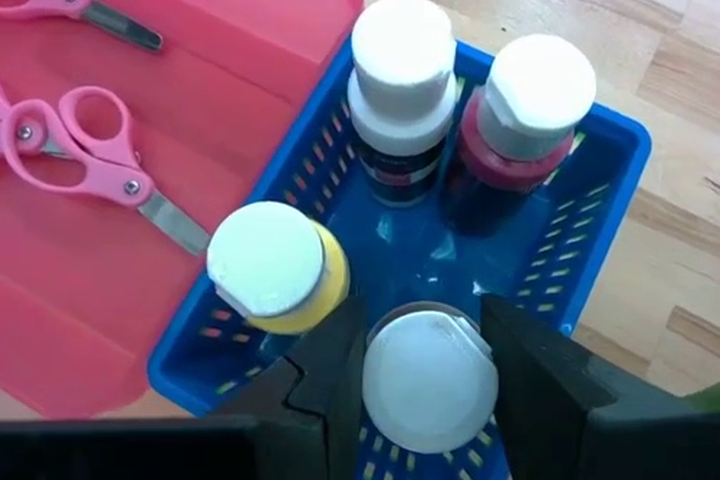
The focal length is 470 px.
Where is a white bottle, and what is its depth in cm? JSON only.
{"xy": [404, 43], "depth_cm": 11.7}
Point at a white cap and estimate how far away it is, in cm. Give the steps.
Position in the image: (266, 256)
Edge pixels: (224, 299), (305, 217)
Span in pixels = √((305 − 224)² + (299 − 217)²) = 115 px
Real span ≈ 2.6 cm
Distance from the camera = focal length × real span / span in pixels = 470 × 2.6 / 115 = 10.6 cm
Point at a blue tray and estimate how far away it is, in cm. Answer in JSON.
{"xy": [535, 263], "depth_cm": 19.5}
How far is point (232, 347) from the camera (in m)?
0.176
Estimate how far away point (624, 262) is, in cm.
21.3
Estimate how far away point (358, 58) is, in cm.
11.7
